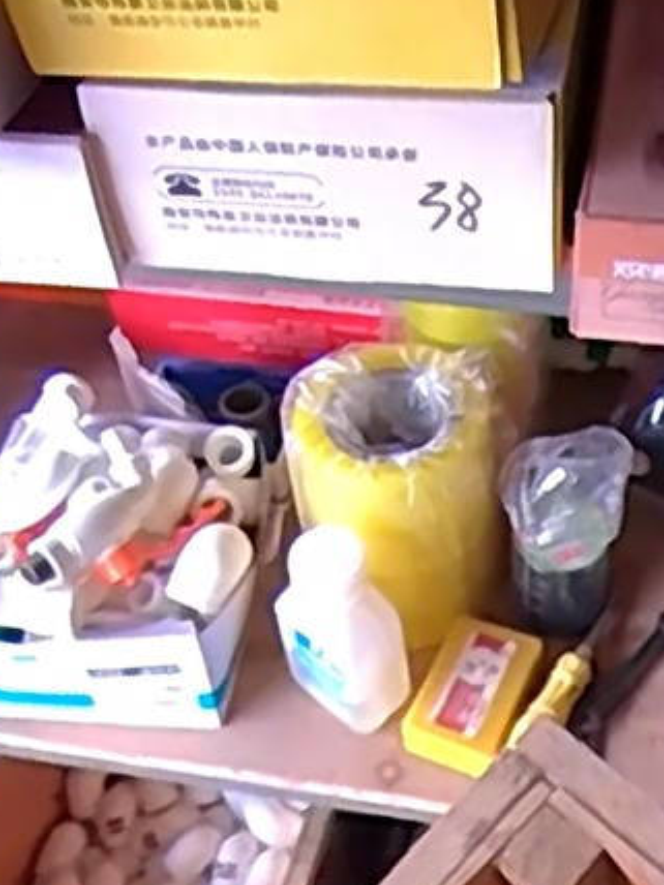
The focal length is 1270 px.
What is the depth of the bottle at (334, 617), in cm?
82.0
